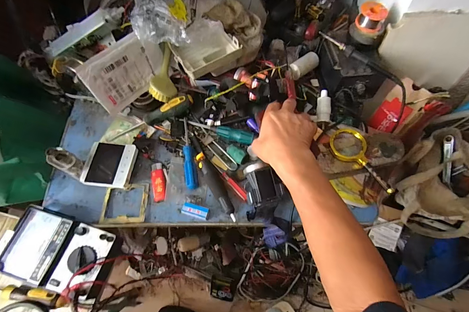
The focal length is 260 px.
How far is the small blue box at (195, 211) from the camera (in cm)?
49.8
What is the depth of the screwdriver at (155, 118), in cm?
55.4
